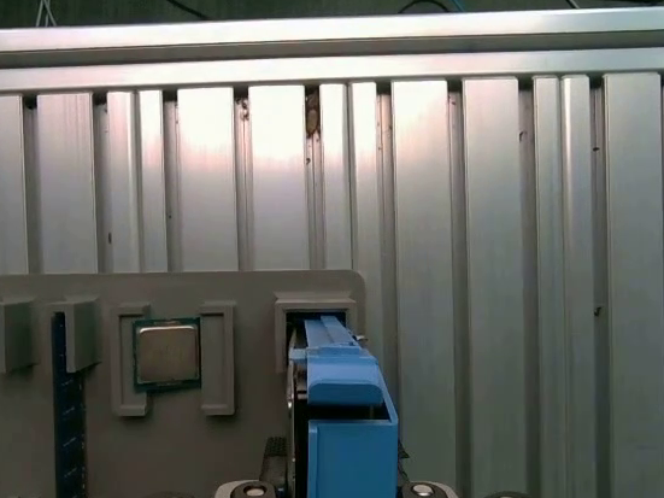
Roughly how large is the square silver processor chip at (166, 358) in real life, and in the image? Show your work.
Physical span ≈ 3.3 cm
Edge pixels: (166, 322), (166, 384)
Span in the image = 384 − 322 = 62 px
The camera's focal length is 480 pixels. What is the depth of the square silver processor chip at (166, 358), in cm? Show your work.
Distance from the camera = focal length × physical span ÷ span in the image = 480 × 3.3 ÷ 62 = 25.5 cm
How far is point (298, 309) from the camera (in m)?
0.243
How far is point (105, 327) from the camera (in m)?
0.260
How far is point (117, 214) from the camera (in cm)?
27.0
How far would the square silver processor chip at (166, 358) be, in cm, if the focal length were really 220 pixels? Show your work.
Distance from the camera = focal length × physical span ÷ span in the image = 220 × 3.3 ÷ 62 = 11.7 cm
